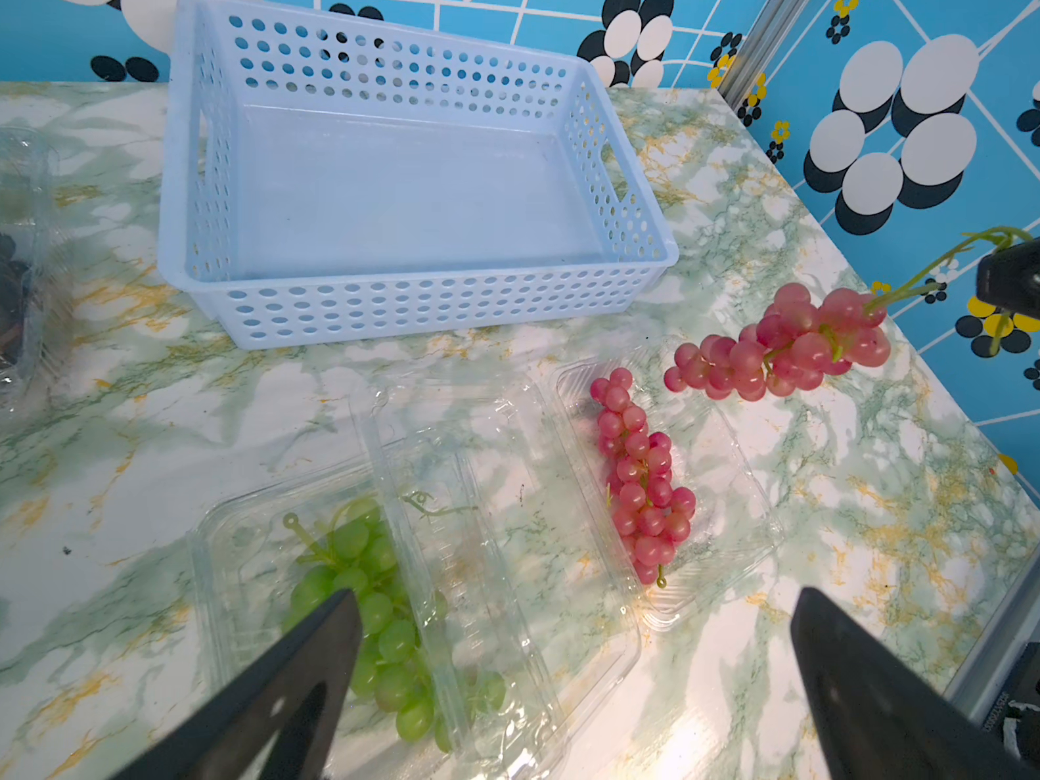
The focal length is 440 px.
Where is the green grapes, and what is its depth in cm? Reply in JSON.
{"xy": [386, 625], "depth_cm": 23.7}
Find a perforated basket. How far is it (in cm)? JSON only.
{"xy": [395, 306], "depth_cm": 31.0}
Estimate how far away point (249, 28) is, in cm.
35.2
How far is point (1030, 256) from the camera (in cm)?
15.3
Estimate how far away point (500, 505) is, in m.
0.315
